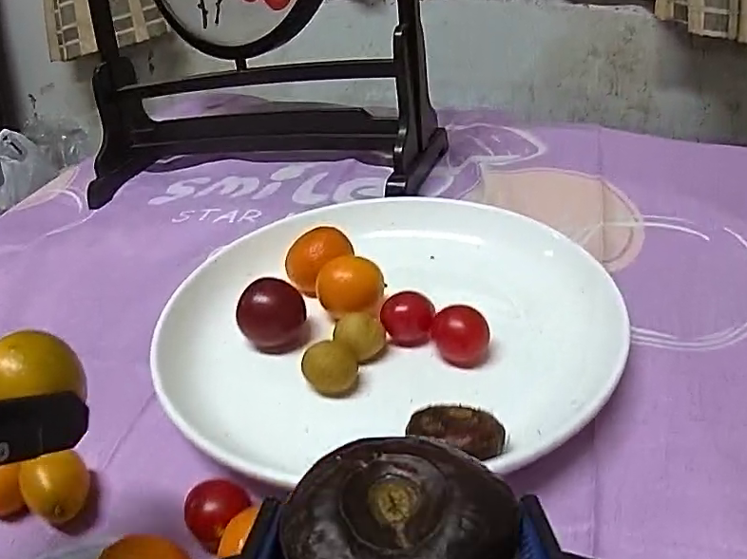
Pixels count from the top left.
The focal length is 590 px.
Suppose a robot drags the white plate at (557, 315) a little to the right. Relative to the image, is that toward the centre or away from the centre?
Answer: away from the centre
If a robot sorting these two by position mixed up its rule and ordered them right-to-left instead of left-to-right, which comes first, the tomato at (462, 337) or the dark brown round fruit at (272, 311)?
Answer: the tomato
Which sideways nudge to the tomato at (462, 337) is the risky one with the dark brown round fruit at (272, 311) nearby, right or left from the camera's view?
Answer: left
